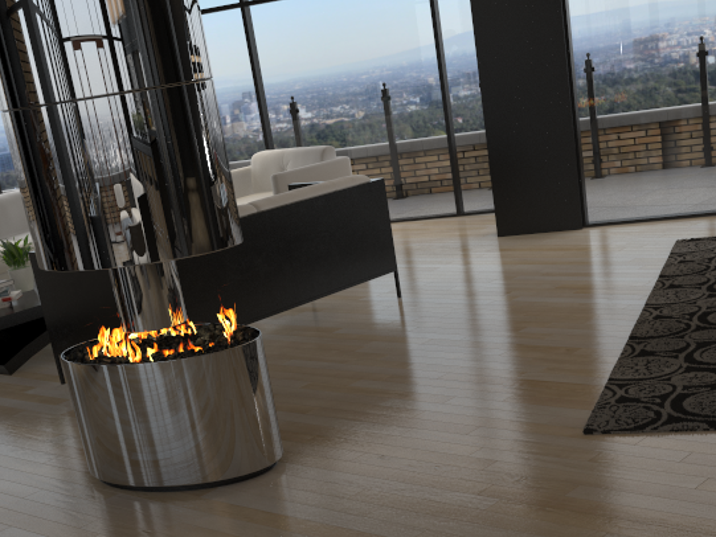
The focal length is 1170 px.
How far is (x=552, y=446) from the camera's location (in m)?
4.33

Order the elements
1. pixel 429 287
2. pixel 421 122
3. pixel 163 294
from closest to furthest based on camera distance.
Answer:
pixel 163 294, pixel 429 287, pixel 421 122

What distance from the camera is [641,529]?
348cm

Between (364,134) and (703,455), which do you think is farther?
(364,134)

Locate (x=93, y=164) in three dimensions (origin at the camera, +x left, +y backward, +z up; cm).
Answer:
(93, -425, 36)

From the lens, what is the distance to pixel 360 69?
10.6m

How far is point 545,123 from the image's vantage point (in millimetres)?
8785

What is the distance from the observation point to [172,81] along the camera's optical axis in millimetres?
4213

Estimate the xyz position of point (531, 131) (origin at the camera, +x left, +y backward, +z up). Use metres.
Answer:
(-1.28, -8.84, 0.99)

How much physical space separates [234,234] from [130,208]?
1.30 feet

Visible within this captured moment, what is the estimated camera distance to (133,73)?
418cm

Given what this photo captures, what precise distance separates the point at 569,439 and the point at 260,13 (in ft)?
23.7

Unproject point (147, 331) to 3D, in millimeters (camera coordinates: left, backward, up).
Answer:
(810, -4535, -244)

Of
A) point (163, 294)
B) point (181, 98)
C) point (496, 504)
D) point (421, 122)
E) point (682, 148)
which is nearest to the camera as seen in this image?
point (496, 504)

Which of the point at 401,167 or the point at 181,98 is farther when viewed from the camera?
the point at 401,167

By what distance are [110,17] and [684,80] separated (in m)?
5.39

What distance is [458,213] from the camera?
10.5 metres

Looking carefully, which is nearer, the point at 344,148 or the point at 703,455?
the point at 703,455

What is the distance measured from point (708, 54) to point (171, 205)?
5330 mm

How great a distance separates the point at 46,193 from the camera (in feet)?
14.4

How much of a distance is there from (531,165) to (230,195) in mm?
4840

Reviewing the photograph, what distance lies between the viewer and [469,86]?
404 inches

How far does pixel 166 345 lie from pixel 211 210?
1.87ft
